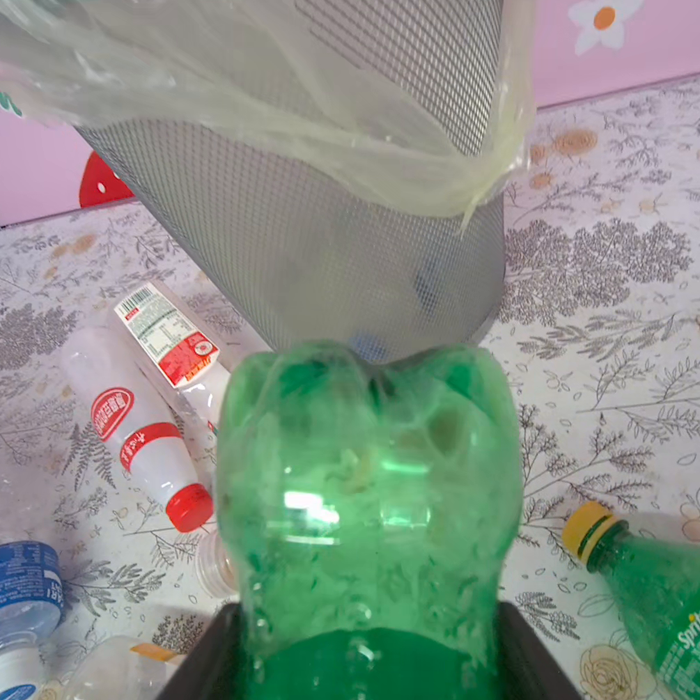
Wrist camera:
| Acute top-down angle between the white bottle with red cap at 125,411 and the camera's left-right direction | 52° |
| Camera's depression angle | 49° |
